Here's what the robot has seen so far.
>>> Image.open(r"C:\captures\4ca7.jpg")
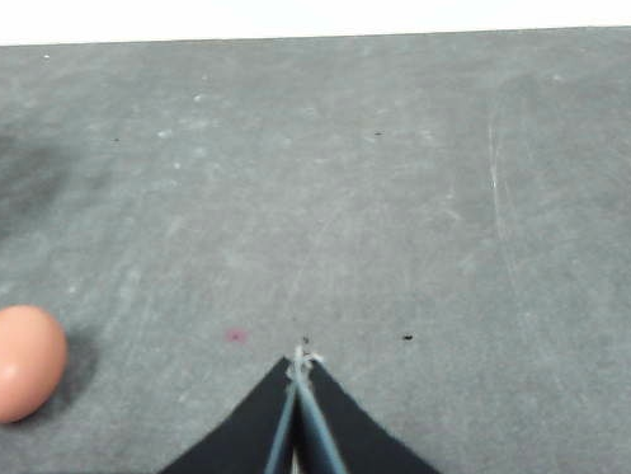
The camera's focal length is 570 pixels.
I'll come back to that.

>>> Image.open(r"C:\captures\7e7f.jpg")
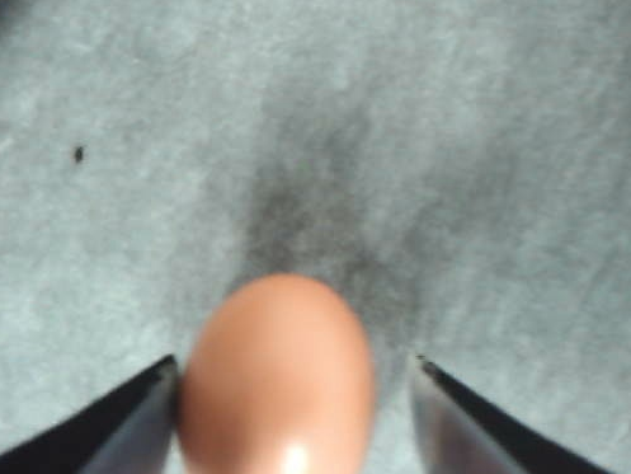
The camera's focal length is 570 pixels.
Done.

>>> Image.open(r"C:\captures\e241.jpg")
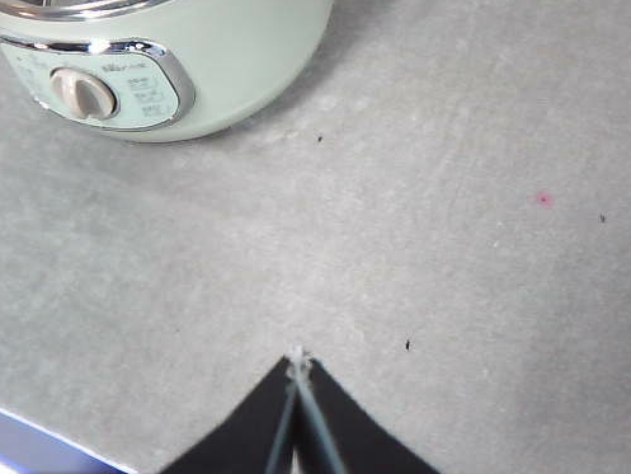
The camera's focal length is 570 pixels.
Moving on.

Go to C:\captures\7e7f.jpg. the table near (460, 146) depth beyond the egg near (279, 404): 3.0 centimeters
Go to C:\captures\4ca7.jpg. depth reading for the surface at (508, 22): 70.7 centimeters
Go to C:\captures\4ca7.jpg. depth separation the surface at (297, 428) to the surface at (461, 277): 21.5 centimeters
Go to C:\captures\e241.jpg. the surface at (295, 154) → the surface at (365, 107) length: 6.3 centimeters
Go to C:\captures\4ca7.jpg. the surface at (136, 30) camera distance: 71.1 centimeters
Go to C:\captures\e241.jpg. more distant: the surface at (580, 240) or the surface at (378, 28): The surface at (378, 28)
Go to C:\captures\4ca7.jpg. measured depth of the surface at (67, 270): 34.3 centimeters
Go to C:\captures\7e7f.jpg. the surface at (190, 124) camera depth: 14.4 centimeters
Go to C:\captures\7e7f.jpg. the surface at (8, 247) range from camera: 15.0 centimeters
